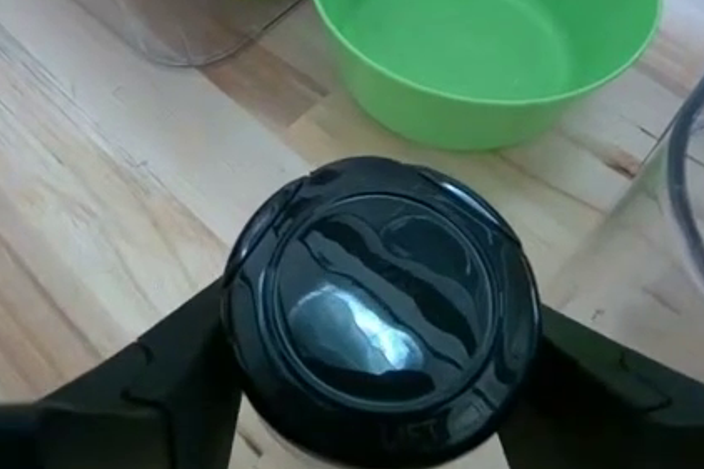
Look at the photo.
The black lid is approximately 4.4 cm in width.
